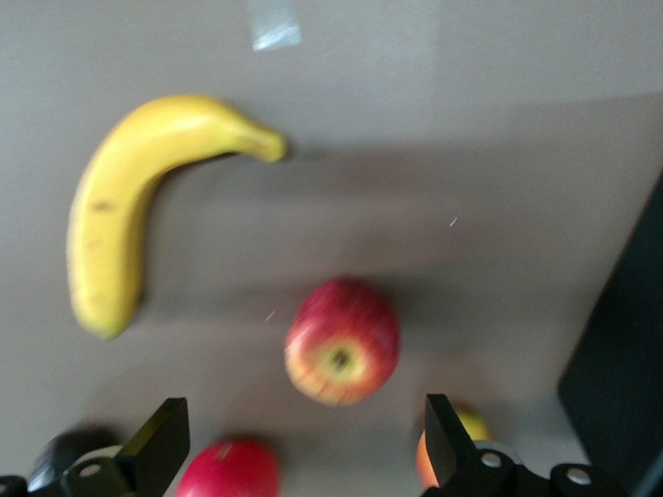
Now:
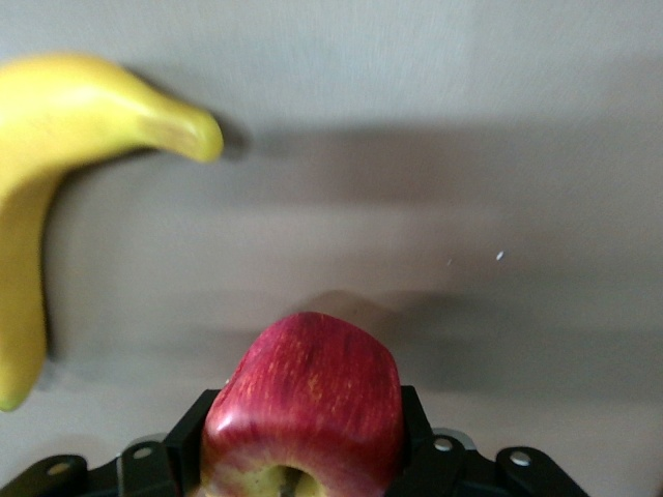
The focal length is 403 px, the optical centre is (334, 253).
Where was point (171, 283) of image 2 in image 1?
[237, 243]
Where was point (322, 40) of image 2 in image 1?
[346, 90]
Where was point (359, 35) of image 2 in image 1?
[368, 88]
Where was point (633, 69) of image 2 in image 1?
[523, 113]
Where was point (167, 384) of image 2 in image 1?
[226, 318]
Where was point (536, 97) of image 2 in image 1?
[471, 127]
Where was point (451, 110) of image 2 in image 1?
[422, 133]
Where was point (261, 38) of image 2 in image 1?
[308, 88]
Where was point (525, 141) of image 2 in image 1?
[466, 152]
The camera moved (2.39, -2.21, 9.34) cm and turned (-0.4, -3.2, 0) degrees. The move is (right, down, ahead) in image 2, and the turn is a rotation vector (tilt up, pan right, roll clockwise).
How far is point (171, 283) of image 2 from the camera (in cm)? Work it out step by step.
Same point in image 1: (237, 243)
Lens distortion: small
Corrected for the turn = (237, 243) rotated by (0.4, 3.2, 0) degrees = (261, 240)
Disparity in x = 261 - 171 = 90 px
Pixels from centre = 261 - 334 = -73 px
Depth = (focal length × move right - pixels from centre × move ahead) / disparity = (403 × 2.39 - (-73) × 9.34) / 90 = (963.17 - (-681.82)) / 90 = 1644.99 / 90 = 18.3 cm
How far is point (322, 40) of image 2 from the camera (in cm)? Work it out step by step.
Same point in image 1: (346, 90)
Lens distortion: small
Corrected for the turn = (346, 90) rotated by (0.4, 3.2, 0) degrees = (369, 86)
Disparity in x = 369 - 322 = 47 px
Pixels from centre = 369 - 334 = 35 px
Depth = (focal length × move right - pixels from centre × move ahead) / disparity = (403 × 2.39 - 35 × 9.34) / 47 = (963.17 - 326.9) / 47 = 636.27 / 47 = 13.5 cm
